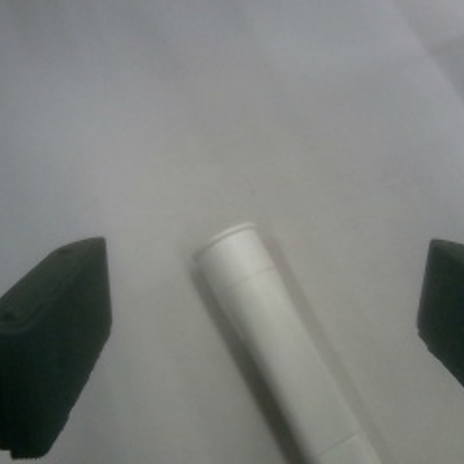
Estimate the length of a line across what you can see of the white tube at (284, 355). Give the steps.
Real size ≈ 1.9 cm
Edges: (261, 368), (312, 341)
Size in pixels = √((312 − 261)² + (368 − 341)²) = 58 px
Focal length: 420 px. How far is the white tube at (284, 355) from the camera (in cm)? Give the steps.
Distance from the camera = focal length × real size ÷ size in pixels = 420 × 1.9 ÷ 58 = 13.8 cm
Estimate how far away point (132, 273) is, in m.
0.166
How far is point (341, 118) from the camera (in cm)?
19.2
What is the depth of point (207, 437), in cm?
14.7
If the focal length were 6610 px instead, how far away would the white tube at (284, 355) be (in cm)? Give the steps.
Distance from the camera = focal length × real size ÷ size in pixels = 6610 × 1.9 ÷ 58 = 216.5 cm
